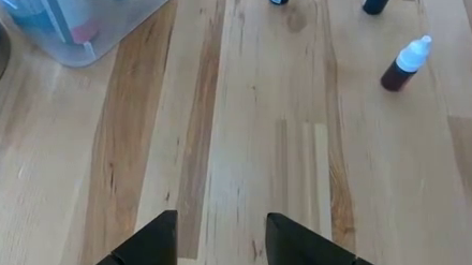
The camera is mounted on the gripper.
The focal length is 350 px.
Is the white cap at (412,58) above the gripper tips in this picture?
yep
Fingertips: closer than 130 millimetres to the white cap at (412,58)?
nope
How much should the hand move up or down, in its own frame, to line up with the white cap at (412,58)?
up: 46 millimetres
